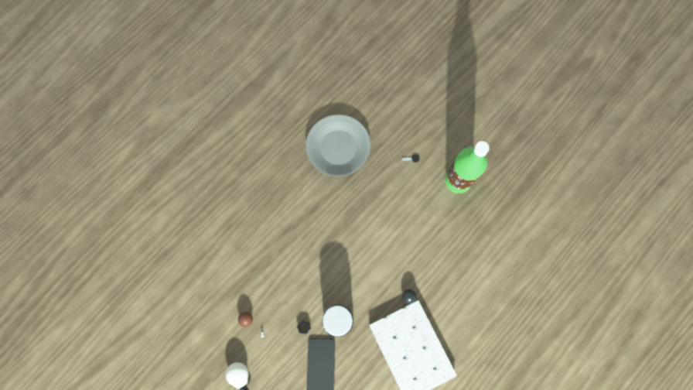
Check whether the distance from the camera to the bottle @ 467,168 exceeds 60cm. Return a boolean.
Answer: true
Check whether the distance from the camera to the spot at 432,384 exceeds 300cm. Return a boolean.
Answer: false
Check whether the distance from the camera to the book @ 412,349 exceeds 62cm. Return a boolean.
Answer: true
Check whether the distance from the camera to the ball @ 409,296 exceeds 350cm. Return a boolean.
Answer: false
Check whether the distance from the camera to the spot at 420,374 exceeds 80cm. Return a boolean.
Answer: true
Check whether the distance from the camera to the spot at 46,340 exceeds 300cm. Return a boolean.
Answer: false
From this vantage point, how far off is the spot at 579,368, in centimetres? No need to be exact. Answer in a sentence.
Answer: That's 143cm.
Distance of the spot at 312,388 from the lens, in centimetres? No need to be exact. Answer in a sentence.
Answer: That's 143cm.
